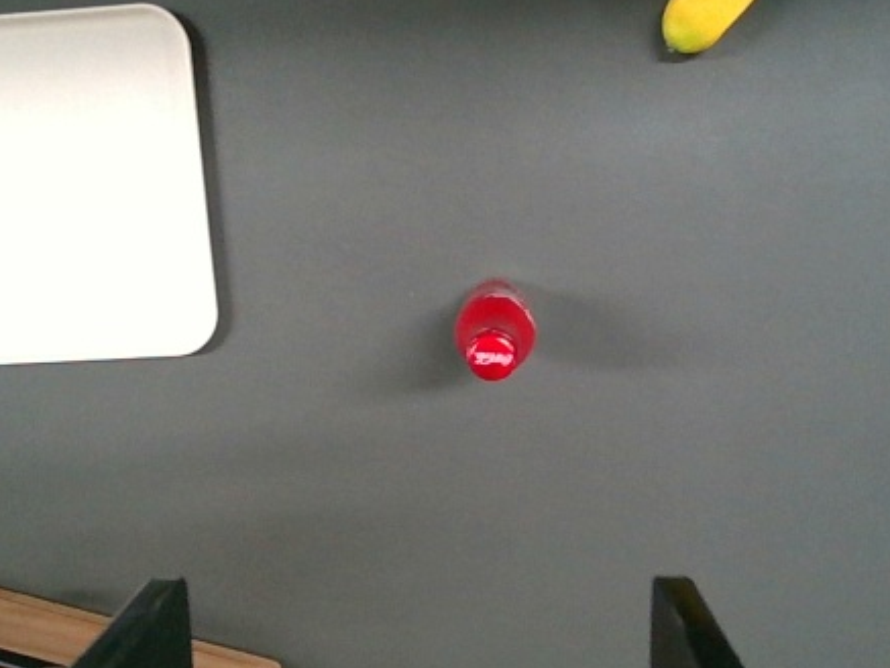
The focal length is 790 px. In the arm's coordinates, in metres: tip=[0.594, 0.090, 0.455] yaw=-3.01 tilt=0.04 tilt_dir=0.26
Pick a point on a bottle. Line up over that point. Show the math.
Bottle: pixel (495, 330)
Spot straight below the gripper: (464, 353)
Gap right in the image ≈ 0.017 m
Gap up in the image ≈ 0.011 m
Image right, in the arm's axes = (cos(yaw), sin(yaw)) = (cos(-3.01), sin(-3.01)) = (-0.991, -0.131)
Image up, in the arm's axes = (-sin(yaw), cos(yaw)) = (0.131, -0.991)
Move = gap right × image right + gap up × image up = 0.017 × (-0.991, -0.131) + 0.011 × (0.131, -0.991) = (-0.015, -0.013) m
Goal = tip + move = (0.594, 0.090) + (-0.015, -0.013) = (0.579, 0.077) m
Length of the move = √((-0.015)² + (-0.013)²) = 0.01985 m
Already lined up (within 0.02 m)? 0.01985 < 0.02, so yes
